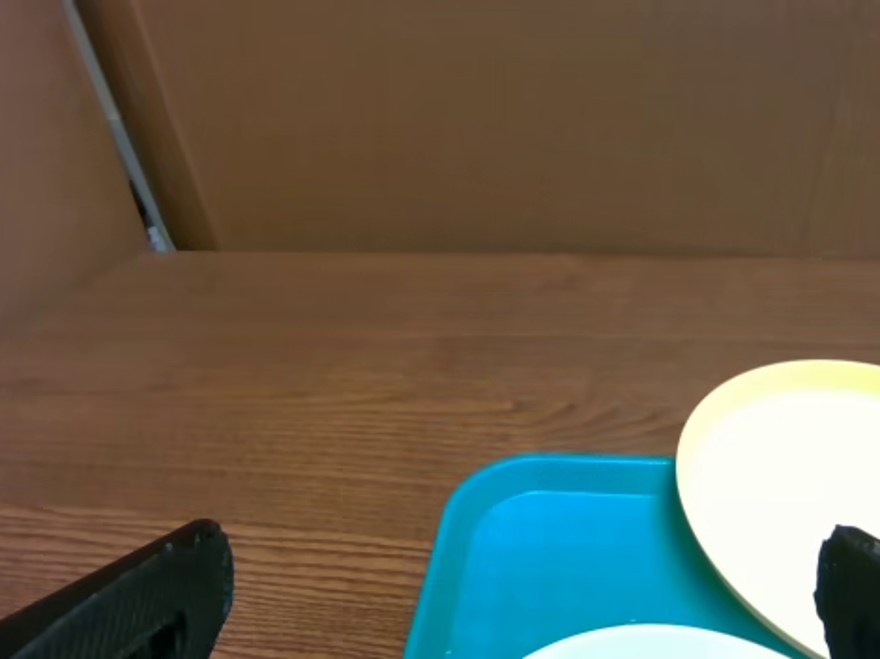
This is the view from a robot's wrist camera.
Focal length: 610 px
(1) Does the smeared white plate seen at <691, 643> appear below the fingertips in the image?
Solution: yes
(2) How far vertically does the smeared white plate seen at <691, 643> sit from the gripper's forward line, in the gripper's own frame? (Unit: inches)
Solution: down 4.9 inches
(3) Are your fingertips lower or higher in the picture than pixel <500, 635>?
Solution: higher
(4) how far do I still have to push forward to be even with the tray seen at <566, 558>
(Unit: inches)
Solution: around 5.5 inches
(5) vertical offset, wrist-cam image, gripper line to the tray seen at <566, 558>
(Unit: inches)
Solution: down 5.7 inches
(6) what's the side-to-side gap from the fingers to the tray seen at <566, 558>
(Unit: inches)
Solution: right 0.8 inches
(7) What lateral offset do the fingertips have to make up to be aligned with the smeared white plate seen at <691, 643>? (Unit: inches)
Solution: right 2.4 inches
